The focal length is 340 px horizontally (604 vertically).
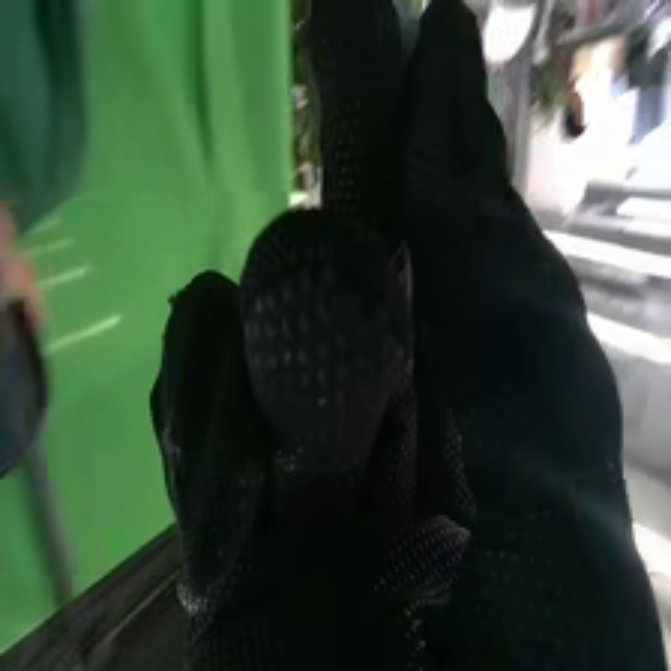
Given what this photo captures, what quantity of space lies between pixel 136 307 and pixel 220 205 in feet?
1.106

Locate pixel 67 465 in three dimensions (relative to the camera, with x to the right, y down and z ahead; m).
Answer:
(-0.842, 0.232, 1.040)

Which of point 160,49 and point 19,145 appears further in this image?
point 160,49

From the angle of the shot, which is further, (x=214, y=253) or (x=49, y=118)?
(x=214, y=253)

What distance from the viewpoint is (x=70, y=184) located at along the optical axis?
2.327ft

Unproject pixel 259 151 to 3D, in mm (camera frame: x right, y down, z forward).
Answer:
(-302, -388, 1282)

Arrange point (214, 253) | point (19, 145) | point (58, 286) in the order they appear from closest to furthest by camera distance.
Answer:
point (19, 145) → point (58, 286) → point (214, 253)

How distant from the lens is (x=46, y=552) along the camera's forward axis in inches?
41.06

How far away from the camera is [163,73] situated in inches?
40.19

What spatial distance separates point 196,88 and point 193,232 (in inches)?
10.42

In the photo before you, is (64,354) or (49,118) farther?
(64,354)

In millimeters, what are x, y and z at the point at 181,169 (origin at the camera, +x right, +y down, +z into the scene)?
(-517, -303, 1105)

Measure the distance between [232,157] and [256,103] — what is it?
0.145 meters

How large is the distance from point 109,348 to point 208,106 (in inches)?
21.28

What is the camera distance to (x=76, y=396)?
101.5 centimetres

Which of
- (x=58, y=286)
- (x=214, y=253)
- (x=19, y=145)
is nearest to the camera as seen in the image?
(x=19, y=145)

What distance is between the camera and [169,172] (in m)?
1.081

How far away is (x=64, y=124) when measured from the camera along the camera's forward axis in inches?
26.36

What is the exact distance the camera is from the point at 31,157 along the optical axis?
24.81 inches

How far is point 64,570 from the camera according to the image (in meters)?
1.086

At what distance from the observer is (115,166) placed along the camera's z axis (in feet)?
3.210

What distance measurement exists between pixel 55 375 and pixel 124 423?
20.9cm

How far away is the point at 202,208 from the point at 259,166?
237mm
